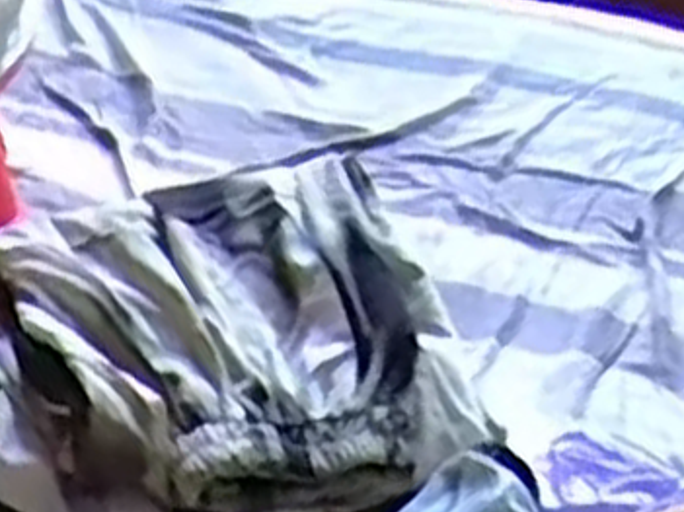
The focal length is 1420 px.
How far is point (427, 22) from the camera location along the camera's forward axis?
4.716ft

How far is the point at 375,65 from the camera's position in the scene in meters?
1.363

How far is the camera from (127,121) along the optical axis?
1217 mm

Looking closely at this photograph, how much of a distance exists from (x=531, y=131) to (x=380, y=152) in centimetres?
13.0

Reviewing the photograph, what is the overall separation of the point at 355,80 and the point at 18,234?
1.914ft

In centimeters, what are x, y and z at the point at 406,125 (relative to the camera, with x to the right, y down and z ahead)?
(5.6, -11.4, 128.4)

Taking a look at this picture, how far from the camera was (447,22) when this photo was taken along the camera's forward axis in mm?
1437

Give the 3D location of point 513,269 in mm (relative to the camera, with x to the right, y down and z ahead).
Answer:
(137, 12, 1170)

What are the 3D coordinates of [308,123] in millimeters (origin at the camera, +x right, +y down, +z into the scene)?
(-30, -115, 1259)

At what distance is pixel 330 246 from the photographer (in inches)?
32.49

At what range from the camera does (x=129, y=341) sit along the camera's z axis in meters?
0.740

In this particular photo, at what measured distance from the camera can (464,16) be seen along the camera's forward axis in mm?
1441

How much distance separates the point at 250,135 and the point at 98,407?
0.592 m

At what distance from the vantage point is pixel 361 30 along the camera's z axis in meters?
1.435

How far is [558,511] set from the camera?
86.5 centimetres

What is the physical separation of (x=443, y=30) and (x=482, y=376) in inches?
20.24

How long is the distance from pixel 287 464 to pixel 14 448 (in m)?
0.135

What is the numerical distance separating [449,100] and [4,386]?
2.288 feet
